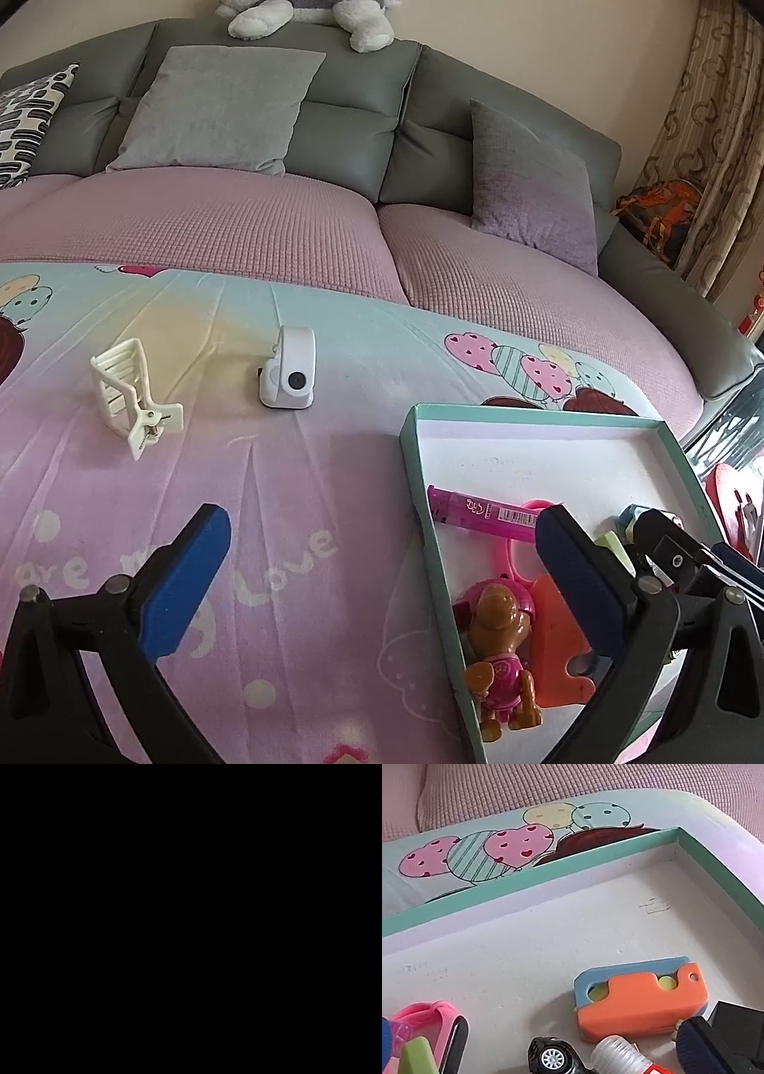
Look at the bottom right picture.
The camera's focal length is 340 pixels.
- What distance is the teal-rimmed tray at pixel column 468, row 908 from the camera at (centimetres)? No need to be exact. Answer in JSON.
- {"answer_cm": 22}
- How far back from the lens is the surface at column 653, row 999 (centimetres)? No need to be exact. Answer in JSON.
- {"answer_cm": 17}
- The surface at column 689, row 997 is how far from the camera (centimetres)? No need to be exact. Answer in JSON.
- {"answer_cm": 17}
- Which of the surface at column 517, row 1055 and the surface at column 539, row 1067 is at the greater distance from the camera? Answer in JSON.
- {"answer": "surface at column 517, row 1055"}
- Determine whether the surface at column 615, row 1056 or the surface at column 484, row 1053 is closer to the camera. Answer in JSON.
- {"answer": "surface at column 615, row 1056"}
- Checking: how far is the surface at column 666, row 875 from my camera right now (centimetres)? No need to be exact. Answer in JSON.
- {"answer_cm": 26}
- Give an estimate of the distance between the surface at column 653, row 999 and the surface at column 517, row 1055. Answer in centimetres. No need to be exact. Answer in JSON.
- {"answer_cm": 8}
